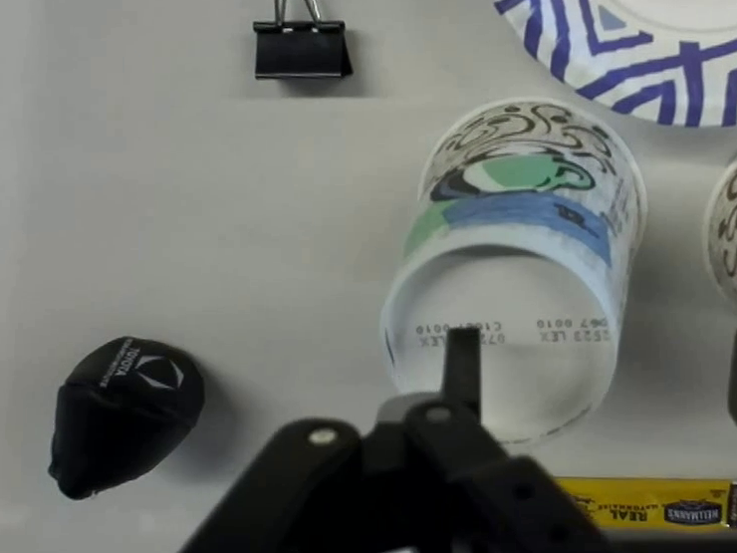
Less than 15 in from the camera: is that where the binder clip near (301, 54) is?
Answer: Yes
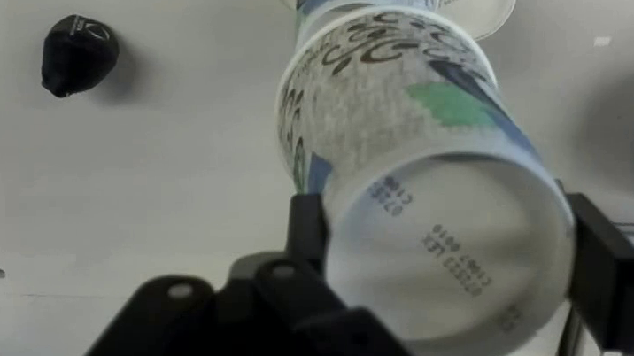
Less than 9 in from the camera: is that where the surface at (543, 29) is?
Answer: No
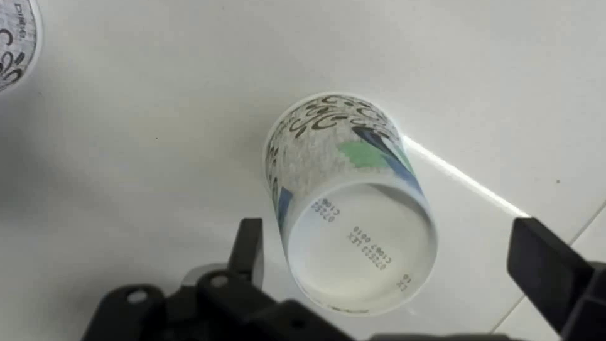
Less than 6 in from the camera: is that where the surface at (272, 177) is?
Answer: No
